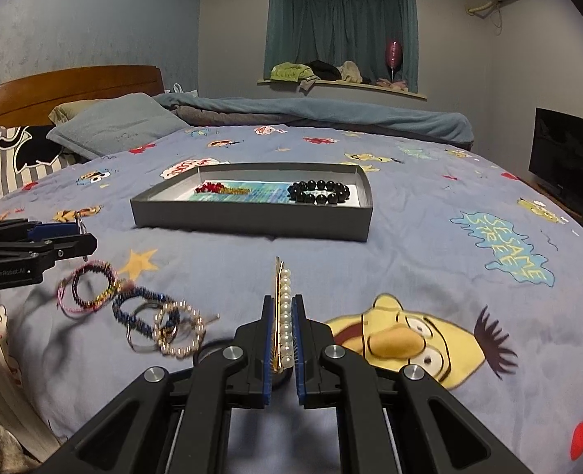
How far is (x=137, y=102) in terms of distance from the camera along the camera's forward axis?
1.024 metres

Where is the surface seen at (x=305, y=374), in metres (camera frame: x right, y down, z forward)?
(0.004, 0.041, 0.067)

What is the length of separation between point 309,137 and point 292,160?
0.391 m

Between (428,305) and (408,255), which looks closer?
(428,305)

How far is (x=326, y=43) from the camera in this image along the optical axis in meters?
2.258

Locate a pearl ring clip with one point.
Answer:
(180, 331)

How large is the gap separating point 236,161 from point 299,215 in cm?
39.1

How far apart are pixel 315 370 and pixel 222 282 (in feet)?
0.471

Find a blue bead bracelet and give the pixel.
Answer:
(136, 308)

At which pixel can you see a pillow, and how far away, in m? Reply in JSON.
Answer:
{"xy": [116, 124], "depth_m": 0.819}

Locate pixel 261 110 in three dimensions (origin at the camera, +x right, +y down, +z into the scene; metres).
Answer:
(-0.152, -0.667, 1.202)

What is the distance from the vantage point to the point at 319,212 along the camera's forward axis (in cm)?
23.8

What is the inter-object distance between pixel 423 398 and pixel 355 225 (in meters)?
0.197

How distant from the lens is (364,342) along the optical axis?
14.0 centimetres

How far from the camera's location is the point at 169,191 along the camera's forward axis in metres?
0.369

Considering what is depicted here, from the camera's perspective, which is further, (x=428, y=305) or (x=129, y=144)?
(x=129, y=144)

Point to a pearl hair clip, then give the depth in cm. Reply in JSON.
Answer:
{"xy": [284, 298], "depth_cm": 12.8}

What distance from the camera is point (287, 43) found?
82.75 inches

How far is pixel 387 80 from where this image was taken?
225.6 cm

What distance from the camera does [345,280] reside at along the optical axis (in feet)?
0.631

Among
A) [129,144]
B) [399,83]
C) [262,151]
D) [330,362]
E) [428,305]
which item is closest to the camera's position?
[330,362]
